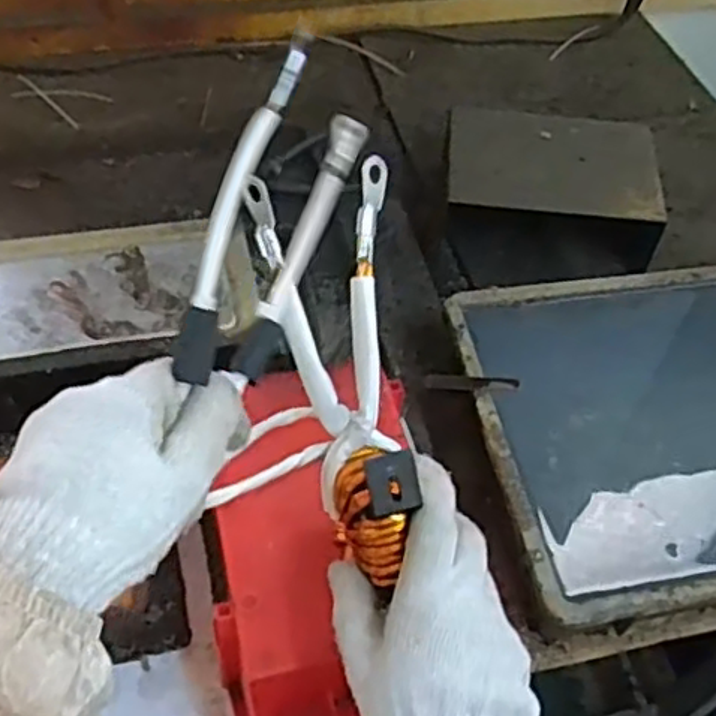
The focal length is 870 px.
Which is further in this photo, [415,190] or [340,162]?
[415,190]

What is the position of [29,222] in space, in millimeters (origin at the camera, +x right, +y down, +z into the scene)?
(-309, -127, 823)

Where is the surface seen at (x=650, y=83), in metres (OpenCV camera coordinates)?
(0.371, -0.348, 1.097)

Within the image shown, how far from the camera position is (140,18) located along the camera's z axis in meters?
1.05

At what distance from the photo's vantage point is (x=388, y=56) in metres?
1.08

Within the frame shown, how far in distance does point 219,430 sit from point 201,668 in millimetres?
291

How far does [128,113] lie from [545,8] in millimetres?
563

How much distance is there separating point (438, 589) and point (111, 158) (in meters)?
0.66

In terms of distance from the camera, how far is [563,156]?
2.806 feet

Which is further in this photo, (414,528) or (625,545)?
(625,545)

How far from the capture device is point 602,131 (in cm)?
87.5

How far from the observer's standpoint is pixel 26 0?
3.306 feet

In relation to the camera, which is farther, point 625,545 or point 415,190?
point 415,190

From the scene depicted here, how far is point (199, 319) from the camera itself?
14.13 inches

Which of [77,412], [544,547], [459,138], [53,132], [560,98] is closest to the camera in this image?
[77,412]

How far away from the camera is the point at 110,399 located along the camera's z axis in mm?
343

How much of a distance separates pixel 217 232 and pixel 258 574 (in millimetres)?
235

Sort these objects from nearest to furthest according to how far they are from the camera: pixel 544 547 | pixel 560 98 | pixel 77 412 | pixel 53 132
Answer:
pixel 77 412, pixel 544 547, pixel 53 132, pixel 560 98

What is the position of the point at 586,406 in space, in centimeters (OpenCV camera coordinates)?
(18.1, 3.9, 68.7)

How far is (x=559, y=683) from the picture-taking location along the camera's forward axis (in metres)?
1.35

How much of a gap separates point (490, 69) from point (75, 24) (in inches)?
19.72

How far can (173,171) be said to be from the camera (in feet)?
2.97

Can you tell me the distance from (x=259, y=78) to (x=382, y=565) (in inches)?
28.93
